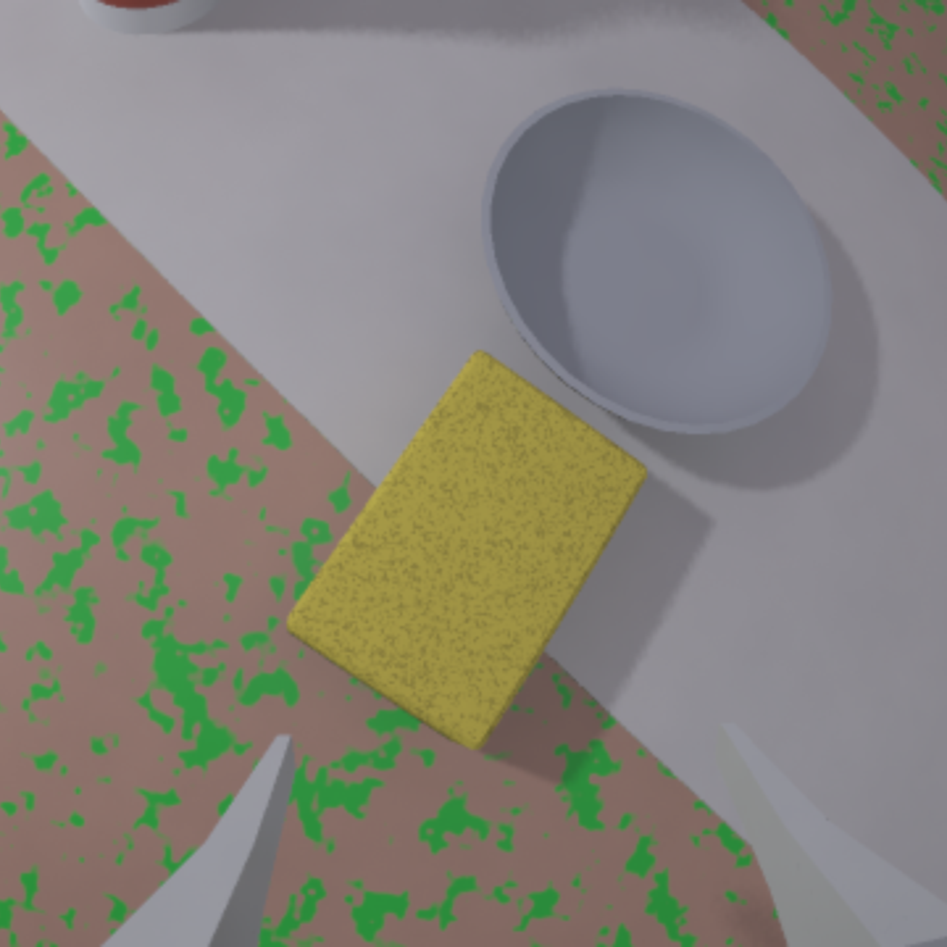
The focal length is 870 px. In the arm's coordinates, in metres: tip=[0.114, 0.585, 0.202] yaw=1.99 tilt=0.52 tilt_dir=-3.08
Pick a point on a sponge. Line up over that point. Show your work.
Sponge: at (469, 553)
Going straight down, the gripper lands at: (400, 712)
Gap right in the picture ≈ 0.014 m
Gap up in the picture ≈ 0.044 m
Picture right, in the arm's axes = (cos(yaw), sin(yaw)) = (cos(1.99), sin(1.99)) = (-0.407, 0.913)
Picture up, in the arm's axes = (-sin(yaw), cos(yaw)) = (-0.913, -0.407)
Move = gap right · picture right + gap up · picture up = 0.014 · (-0.407, 0.913) + 0.044 · (-0.913, -0.407) = (-0.046, -0.005) m
Target = tip + move = (0.114, 0.585) + (-0.046, -0.005) = (0.068, 0.580) m
Distance to move = √((-0.046)² + (-0.005)²) = 0.046 m
Already lined up (within 0.02 m)? 0.046 ≥ 0.02, so no
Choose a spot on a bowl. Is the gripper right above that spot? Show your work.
Bowl: at (656, 261)
Going straight down, the gripper lands at: (400, 712)
Gap right in the picture ≈ 0.092 m
Gap up in the picture ≈ 0.152 m
Picture right, in the arm's axes = (cos(yaw), sin(yaw)) = (cos(1.99), sin(1.99)) = (-0.407, 0.913)
Picture up, in the arm's axes = (-sin(yaw), cos(yaw)) = (-0.913, -0.407)
Move = gap right · picture right + gap up · picture up = 0.092 · (-0.407, 0.913) + 0.152 · (-0.913, -0.407) = (-0.176, 0.022) m
Target = tip + move = (0.114, 0.585) + (-0.176, 0.022) = (-0.062, 0.607) m
Distance to move = √((-0.176)² + 0.022²) = 0.177 m
Lined up (within 0.02 m)? 0.177 ≥ 0.02, so no
